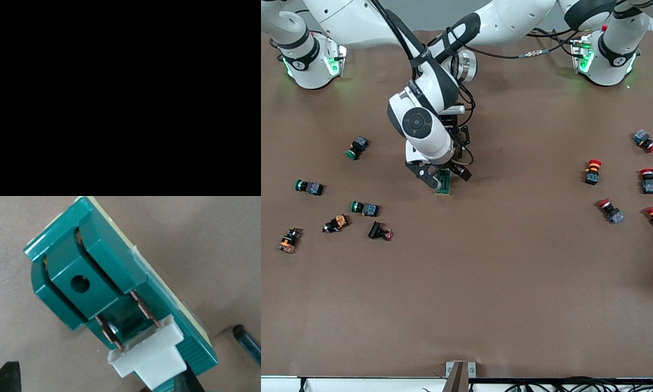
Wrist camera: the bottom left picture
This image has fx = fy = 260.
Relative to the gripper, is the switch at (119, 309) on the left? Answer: no
